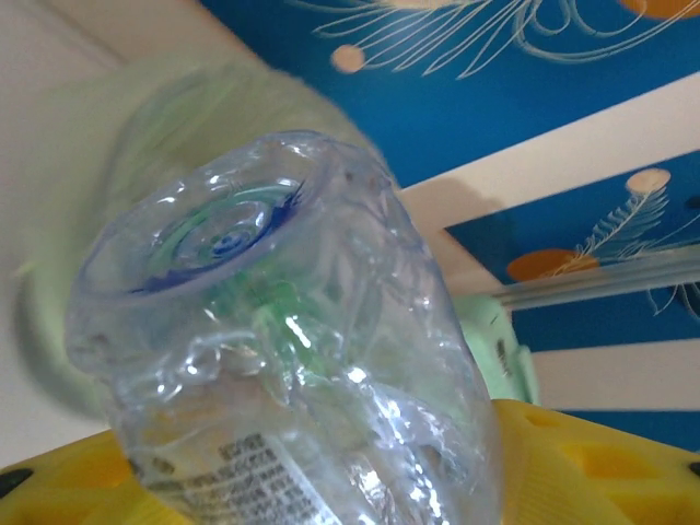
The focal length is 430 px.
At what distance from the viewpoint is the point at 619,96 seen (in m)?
0.484

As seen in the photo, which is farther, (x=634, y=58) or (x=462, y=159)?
(x=462, y=159)

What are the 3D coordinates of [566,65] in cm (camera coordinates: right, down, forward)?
(23.2, -21.2, 45.9)

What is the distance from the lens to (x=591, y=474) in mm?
71

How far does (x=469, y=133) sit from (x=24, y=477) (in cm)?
57.6

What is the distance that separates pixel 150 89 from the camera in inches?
8.46

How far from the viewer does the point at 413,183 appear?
66.4cm

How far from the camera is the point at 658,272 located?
0.744 m

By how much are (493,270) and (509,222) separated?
0.564ft

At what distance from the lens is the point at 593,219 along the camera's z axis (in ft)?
2.227

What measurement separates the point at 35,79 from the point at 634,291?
936 millimetres

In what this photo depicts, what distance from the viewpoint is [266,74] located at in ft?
0.931

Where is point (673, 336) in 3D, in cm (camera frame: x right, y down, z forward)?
(53.6, 12.4, 70.7)

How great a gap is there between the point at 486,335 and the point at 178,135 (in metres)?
0.458

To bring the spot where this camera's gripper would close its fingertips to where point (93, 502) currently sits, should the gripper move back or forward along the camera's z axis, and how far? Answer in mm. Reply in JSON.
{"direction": "back", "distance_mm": 35}

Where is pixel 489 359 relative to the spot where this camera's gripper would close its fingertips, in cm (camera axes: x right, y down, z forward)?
(18.6, 9.7, 48.6)

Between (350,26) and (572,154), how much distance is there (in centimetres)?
33.4

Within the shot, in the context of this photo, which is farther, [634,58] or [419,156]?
[419,156]

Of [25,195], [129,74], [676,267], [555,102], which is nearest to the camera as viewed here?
[129,74]

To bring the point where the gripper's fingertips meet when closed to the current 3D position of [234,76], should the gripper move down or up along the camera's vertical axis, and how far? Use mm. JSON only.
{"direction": "up", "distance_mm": 150}

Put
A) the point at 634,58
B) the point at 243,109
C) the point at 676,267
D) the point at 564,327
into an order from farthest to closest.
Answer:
the point at 564,327
the point at 676,267
the point at 634,58
the point at 243,109

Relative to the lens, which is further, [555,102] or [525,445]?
[555,102]

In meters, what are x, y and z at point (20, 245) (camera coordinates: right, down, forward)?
(-0.308, -0.015, 0.396)

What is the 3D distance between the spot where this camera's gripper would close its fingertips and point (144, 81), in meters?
0.204

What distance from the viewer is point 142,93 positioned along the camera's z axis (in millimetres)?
211

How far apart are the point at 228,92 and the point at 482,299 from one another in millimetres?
485

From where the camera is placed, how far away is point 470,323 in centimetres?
58.5
